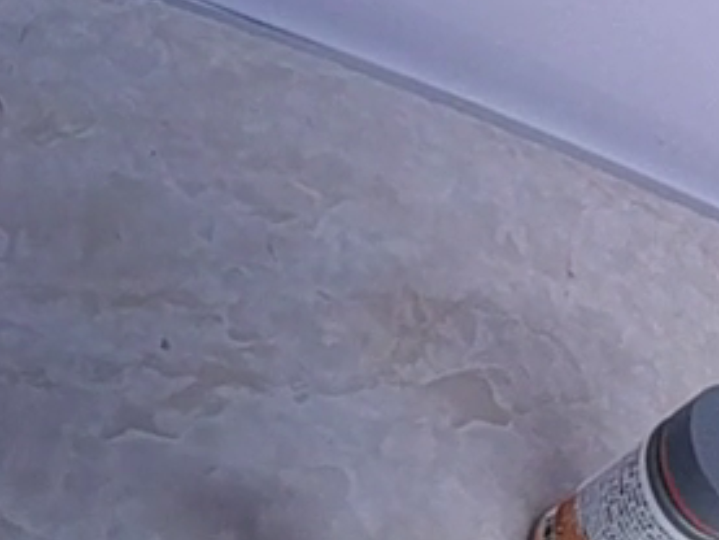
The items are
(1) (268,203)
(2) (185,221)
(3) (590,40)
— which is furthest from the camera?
(3) (590,40)

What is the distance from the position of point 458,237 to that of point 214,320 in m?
0.144

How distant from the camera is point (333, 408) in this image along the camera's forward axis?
372 mm

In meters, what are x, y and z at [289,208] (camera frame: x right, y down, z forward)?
(-0.033, -0.029, 0.428)

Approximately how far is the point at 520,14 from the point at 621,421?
0.233 meters

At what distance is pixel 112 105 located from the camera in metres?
0.426

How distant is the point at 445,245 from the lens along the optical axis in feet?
1.488

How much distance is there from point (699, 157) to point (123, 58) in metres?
0.363

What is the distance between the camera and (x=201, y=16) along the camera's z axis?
490 mm

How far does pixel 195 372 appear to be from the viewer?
0.357 meters

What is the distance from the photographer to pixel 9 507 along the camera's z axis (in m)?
0.294

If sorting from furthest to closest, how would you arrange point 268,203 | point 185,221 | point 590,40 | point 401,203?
1. point 590,40
2. point 401,203
3. point 268,203
4. point 185,221

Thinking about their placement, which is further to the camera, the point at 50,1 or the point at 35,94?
the point at 50,1

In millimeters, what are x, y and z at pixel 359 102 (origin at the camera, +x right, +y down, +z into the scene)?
(1, -91, 494)

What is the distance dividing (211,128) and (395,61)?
147 mm

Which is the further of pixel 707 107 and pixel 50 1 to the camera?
pixel 707 107

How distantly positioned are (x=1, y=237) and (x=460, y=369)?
0.683 feet

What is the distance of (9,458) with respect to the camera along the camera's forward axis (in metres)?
0.305

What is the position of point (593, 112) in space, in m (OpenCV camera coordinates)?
(0.146, -0.096, 0.553)

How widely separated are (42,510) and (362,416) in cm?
13.7

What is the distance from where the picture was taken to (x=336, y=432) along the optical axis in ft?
1.202

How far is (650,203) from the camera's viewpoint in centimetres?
54.7

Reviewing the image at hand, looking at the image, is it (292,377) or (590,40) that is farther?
(590,40)
